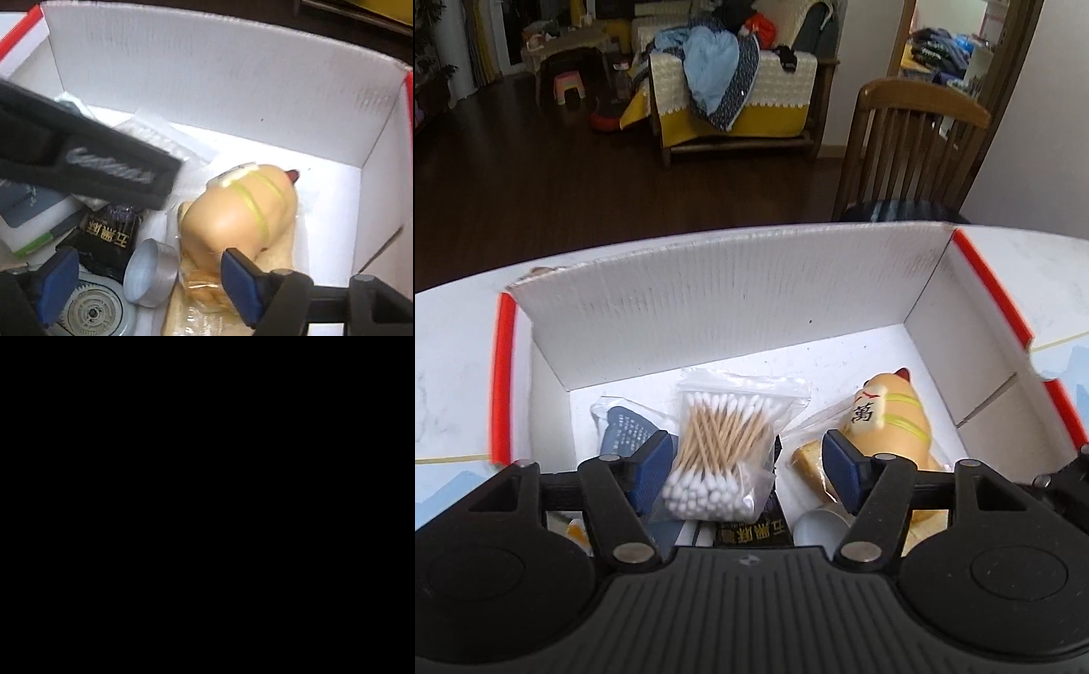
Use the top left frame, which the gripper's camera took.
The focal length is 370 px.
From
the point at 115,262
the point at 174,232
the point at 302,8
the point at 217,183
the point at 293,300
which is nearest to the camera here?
the point at 293,300

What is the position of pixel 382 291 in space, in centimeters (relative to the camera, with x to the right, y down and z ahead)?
(4.7, 3.1, 8.6)

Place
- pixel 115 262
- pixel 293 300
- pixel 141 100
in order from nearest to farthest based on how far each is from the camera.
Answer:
pixel 293 300, pixel 115 262, pixel 141 100

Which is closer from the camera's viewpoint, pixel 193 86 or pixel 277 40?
pixel 277 40

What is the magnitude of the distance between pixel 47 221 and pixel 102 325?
80 mm

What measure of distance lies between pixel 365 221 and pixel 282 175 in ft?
0.289

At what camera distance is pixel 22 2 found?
185.1cm

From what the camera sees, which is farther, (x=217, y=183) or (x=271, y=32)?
(x=271, y=32)

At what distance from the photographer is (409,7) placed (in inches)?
55.96

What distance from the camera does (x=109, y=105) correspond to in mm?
324

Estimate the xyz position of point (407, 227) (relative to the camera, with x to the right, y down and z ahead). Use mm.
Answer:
(103, 29, 169)

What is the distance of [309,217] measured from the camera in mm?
273

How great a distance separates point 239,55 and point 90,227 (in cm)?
15.2

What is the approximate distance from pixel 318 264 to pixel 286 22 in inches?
65.19

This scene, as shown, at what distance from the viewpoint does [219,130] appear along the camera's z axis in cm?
31.3

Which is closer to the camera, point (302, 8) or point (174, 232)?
point (174, 232)

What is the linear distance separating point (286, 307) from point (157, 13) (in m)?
0.217

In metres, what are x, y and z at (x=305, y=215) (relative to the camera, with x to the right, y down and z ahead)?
(0.075, 0.035, 0.273)

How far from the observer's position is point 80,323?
201mm

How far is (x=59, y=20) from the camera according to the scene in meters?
0.259

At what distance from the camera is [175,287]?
0.210 m

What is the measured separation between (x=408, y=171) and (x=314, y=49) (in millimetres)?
97

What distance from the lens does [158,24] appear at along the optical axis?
248 mm
